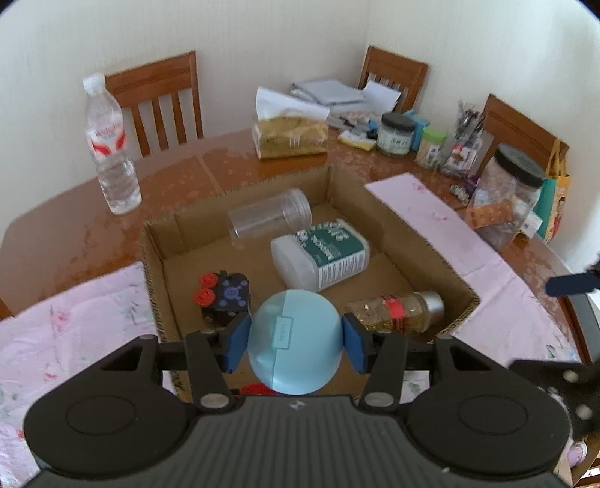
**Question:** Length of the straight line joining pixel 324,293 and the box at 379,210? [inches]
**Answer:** 4.4 inches

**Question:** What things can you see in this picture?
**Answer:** There is a table with a pink floral cloth, wooden chairs, a plastic bottle, a pack of tissues, jars, papers, and an open cardboard box holding several containers, with a gripper holding a round light blue object.

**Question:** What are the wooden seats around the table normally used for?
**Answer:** Sitting on

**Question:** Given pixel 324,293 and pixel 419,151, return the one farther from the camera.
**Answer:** Pixel 419,151

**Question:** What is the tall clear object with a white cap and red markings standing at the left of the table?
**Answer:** It is a plastic water bottle.

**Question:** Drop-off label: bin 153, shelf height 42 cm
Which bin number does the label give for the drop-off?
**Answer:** Bin 153

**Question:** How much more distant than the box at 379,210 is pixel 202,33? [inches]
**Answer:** 19.9 inches

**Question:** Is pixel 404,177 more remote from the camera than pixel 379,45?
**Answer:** No

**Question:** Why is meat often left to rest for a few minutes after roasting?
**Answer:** Resting lets the juices settle back through the meat so it stays moist when it is cut.

